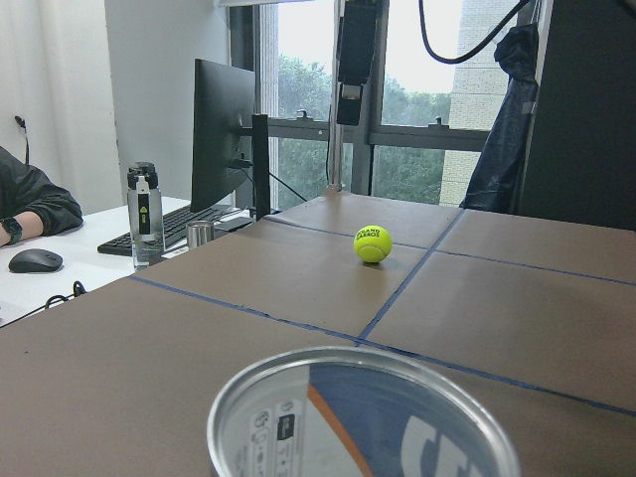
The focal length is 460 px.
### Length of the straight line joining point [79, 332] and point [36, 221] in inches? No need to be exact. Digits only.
31

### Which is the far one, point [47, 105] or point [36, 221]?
point [47, 105]

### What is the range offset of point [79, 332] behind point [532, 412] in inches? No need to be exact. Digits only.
5

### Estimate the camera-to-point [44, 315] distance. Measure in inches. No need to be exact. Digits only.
24

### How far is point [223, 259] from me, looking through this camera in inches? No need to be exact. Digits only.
33

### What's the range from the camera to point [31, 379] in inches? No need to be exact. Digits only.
19

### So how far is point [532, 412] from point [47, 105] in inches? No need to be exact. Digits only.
103

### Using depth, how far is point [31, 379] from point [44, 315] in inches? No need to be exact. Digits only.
6

